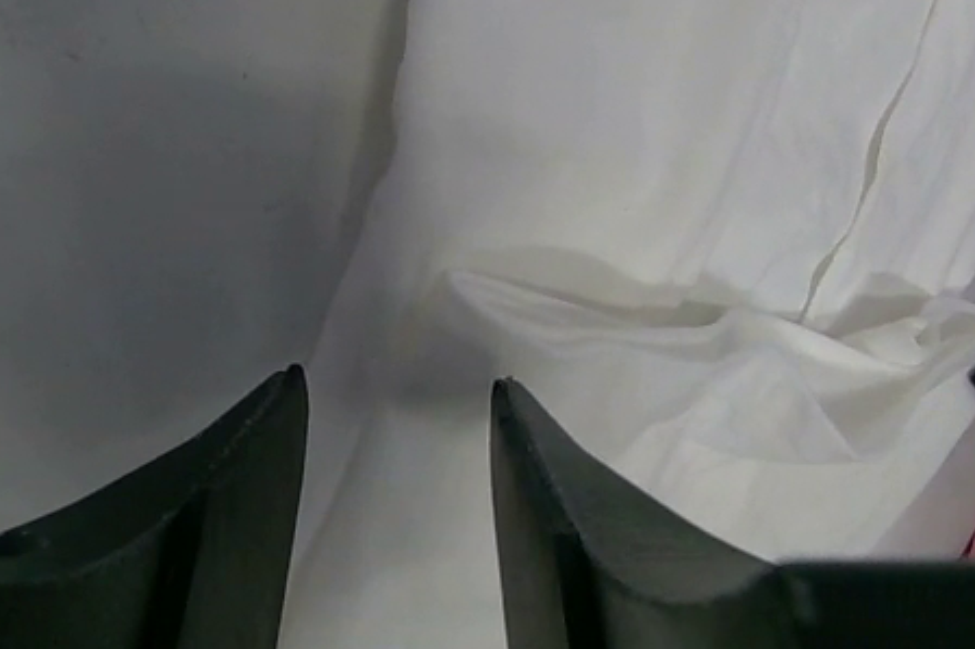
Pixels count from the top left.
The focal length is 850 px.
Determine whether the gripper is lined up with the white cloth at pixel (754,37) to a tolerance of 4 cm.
Nope
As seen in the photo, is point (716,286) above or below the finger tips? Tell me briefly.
Point (716,286) appears above the finger tips in the photo.
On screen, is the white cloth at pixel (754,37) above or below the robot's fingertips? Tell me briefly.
In the picture, the white cloth at pixel (754,37) is above the robot's fingertips.
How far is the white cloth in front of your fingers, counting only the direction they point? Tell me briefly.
Approx. 8.5 cm.
